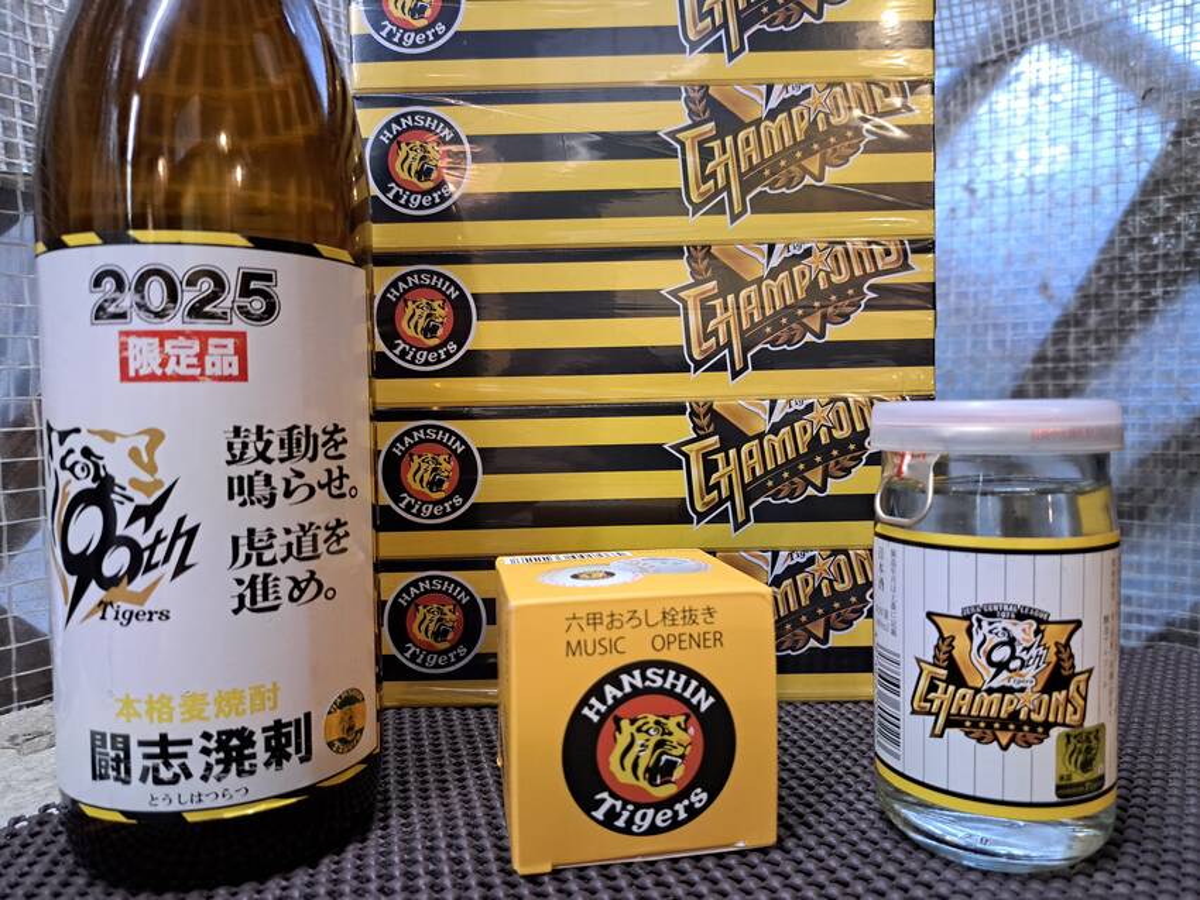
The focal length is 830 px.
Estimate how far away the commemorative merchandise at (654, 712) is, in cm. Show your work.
Endpoints: (638, 551), (638, 859)
Physical size ≈ 8.5 cm
Apparent size = 859 - 551 = 308 px
Distance from the camera = focal length · physical size / apparent size = 830 · 8.5 / 308 = 22.9 cm
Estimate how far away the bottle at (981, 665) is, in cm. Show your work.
Endpoints: (995, 399), (995, 871)
Physical size ≈ 12.0 cm
Apparent size = 871 - 399 = 472 px
Distance from the camera = focal length · physical size / apparent size = 830 · 12.0 / 472 = 21.1 cm
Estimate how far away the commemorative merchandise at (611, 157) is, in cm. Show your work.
Endpoints: (366, 176), (932, 157)
Physical size ≈ 25.4 cm
Apparent size = √((932 - 366)² + (176 - 157)²) = 566 px
Distance from the camera = focal length · physical size / apparent size = 830 · 25.4 / 566 = 37.2 cm
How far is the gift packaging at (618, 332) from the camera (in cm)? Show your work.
Endpoints: (374, 328), (933, 318)
Physical size ≈ 25.2 cm
Apparent size = √((933 - 374)² + (328 - 318)²) = 559 px
Distance from the camera = focal length · physical size / apparent size = 830 · 25.2 / 559 = 37.4 cm
